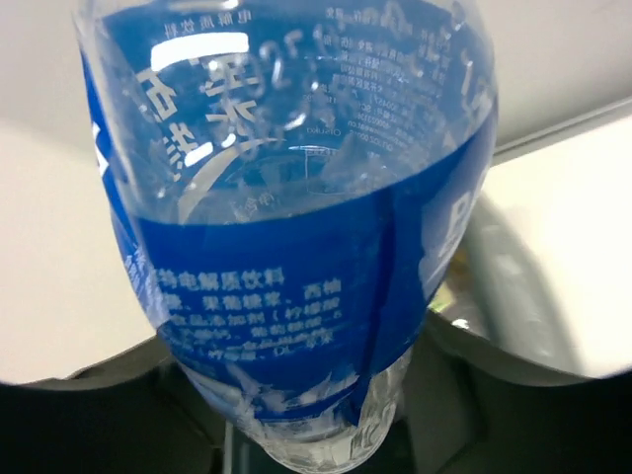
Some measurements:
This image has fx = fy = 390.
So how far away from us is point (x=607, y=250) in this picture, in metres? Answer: about 0.489m
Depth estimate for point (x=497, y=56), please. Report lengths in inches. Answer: about 20.6in
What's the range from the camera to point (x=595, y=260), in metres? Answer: about 0.494m
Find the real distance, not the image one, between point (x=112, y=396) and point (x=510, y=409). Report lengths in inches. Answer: about 3.3in
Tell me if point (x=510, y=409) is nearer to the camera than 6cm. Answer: no
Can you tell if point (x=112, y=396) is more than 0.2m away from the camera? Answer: no
